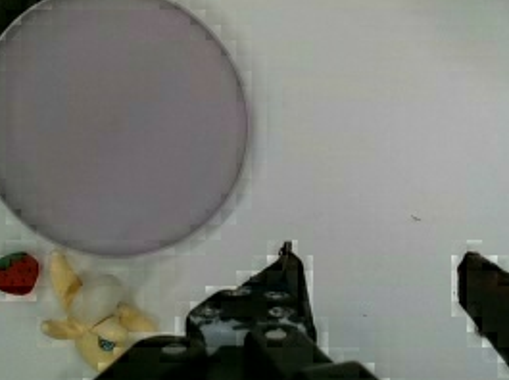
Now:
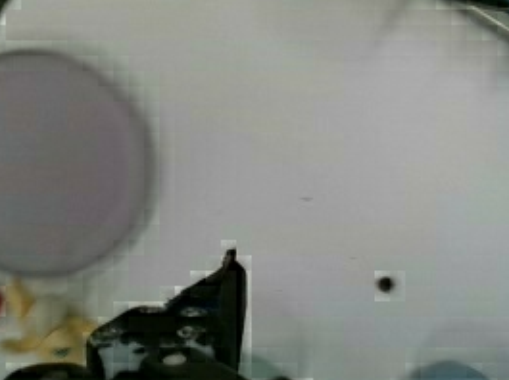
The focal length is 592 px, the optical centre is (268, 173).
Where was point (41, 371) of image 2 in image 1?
on the gripper
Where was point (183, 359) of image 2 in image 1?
on the gripper
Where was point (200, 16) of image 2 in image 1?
out of view
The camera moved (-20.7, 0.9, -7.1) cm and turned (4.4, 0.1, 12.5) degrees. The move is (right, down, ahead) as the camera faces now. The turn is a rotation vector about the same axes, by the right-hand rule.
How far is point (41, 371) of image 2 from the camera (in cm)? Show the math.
Same point in image 1: it moves with the camera, so can't triangulate
Estimated depth ≈ 9.7 cm
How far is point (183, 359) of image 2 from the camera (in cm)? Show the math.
Same point in image 1: it moves with the camera, so can't triangulate
Estimated depth ≈ 10.1 cm
